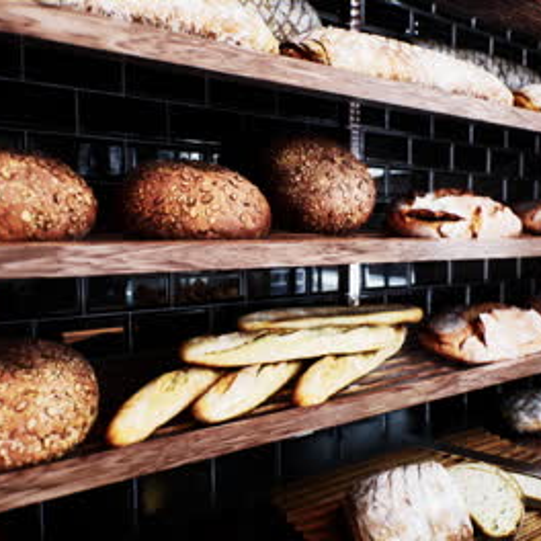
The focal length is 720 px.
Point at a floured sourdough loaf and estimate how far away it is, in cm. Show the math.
Location: (396, 62)
Endpoints: (283, 44), (513, 95)
Span in the image = sqrt((513 - 283)**2 + (95 - 44)**2) = 236 px
Actual span ~ 33.7 cm
Depth = focal length * actual span / span in the image = 720 * 33.7 / 236 = 102.8 cm
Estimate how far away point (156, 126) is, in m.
1.12
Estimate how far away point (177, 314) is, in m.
1.17
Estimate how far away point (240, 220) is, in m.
0.90
